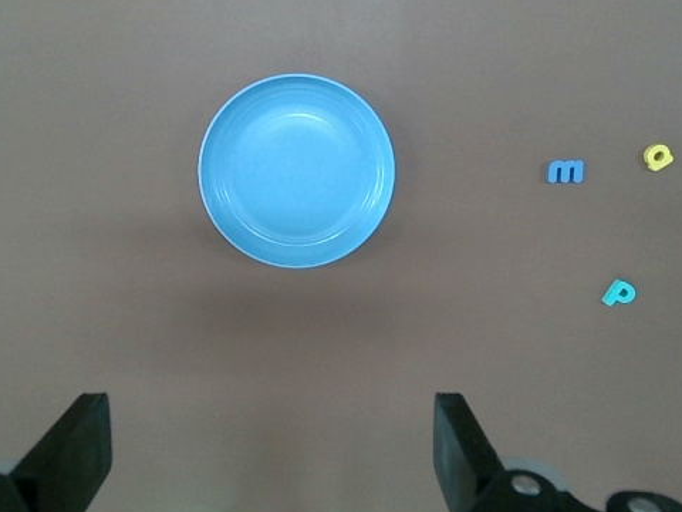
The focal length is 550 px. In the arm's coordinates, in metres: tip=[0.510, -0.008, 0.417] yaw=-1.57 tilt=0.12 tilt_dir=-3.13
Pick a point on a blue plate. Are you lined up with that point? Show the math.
Blue plate: pixel (296, 169)
Spot straight below the gripper: (297, 173)
Error right in the image ≈ -0.002 m
Error up in the image ≈ 0.004 m
Image right, in the arm's axes = (cos(yaw), sin(yaw)) = (cos(-1.57), sin(-1.57)) = (0.001, -1.000)
Image up, in the arm's axes = (-sin(yaw), cos(yaw)) = (1.000, 0.001)
Move = error right · image right + error up · image up = -0.002 · (0.001, -1.000) + 0.004 · (1.000, 0.001) = (0.004, 0.002) m
Goal = tip + move = (0.510, -0.008) + (0.004, 0.002) = (0.514, -0.006) m
Distance to move = √(0.004² + 0.002²) = 0.004 m
Lined up (within 0.02 m)? 0.004 < 0.02, so yes
